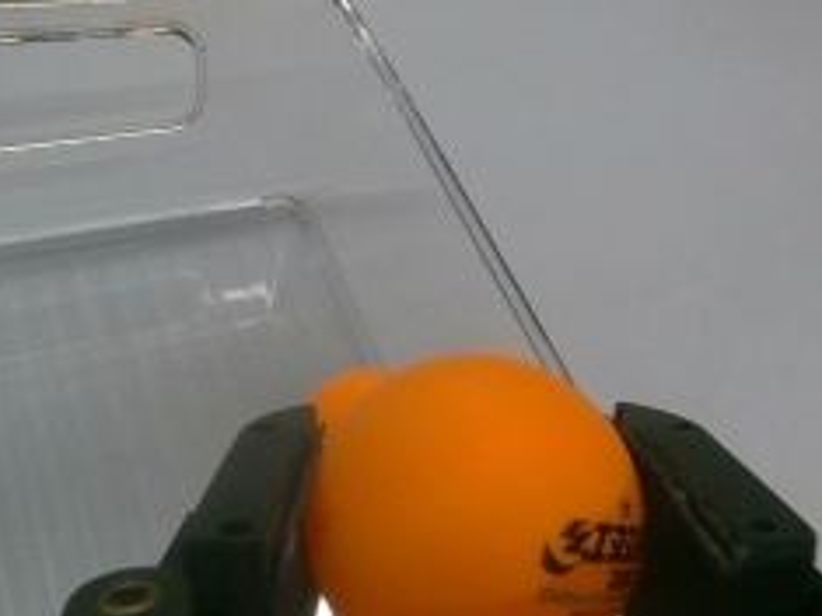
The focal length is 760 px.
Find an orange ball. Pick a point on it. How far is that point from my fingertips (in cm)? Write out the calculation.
Where the fingertips would meet: pixel (457, 470), depth ≈ 11.4 cm
Orange ball: pixel (477, 502), depth ≈ 6.8 cm
Ahead = object depth − fingertip depth = 6.8 − 11.4 = -4.6 cm
Right of the fingertips ≈ -0.2 cm
Down from the fingertips ≈ 0.0 cm
Straight-line distance = √(ahead² + right² + down²) = √((-4.6)² + (-0.2)² + 0.0²) = 4.6 cm
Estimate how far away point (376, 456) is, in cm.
7.5
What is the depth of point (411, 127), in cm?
29.0
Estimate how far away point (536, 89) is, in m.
0.32
